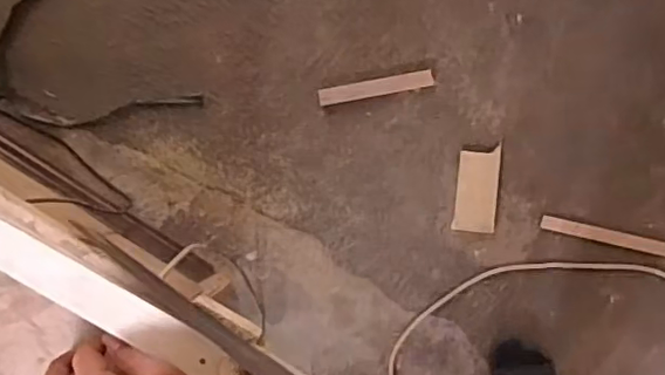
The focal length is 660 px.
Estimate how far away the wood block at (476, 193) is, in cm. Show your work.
Endpoints: (499, 142), (491, 233)
True size ≈ 18.5 cm
Size in the image = √((499 − 491)² + (233 − 142)²) = 91 px
Distance from the camera = focal length × true size / size in the image = 660 × 18.5 / 91 = 134.2 cm
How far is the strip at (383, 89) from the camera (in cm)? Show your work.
Endpoints: (318, 98), (433, 77)
True size ≈ 23.7 cm
Size in the image = √((433 − 318)² + (98 − 77)²) = 117 px
Distance from the camera = focal length × true size / size in the image = 660 × 23.7 / 117 = 133.7 cm
